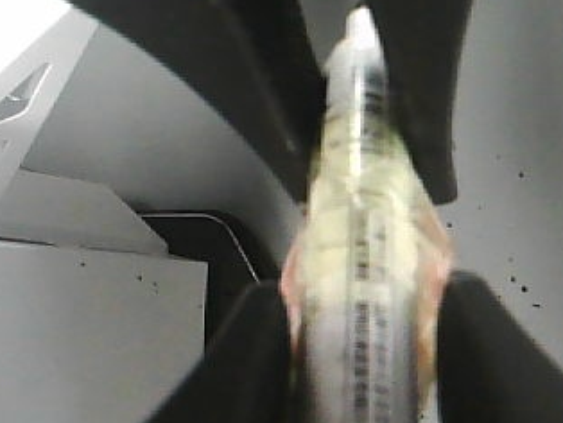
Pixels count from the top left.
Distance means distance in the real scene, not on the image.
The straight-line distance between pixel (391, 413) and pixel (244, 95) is 2.1 inches.
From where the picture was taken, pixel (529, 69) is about 44.1 inches away.
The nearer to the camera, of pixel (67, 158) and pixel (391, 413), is pixel (391, 413).
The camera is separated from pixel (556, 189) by 42.6 inches.
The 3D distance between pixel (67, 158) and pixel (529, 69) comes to 24.3 inches.
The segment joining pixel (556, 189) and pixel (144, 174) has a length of 20.8 inches.
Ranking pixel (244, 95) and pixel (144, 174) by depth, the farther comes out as pixel (144, 174).
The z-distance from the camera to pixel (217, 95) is 5.0 inches.
